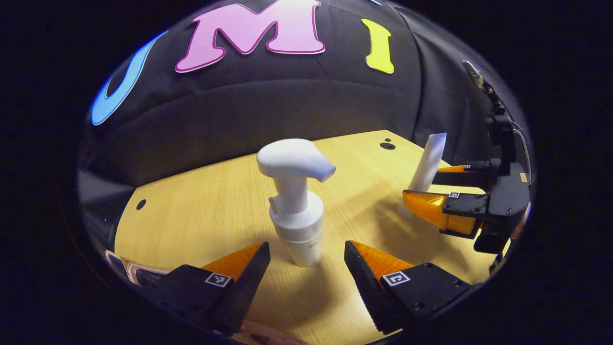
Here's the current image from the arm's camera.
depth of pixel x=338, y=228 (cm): 24
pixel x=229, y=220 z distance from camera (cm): 26
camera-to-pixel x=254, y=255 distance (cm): 11
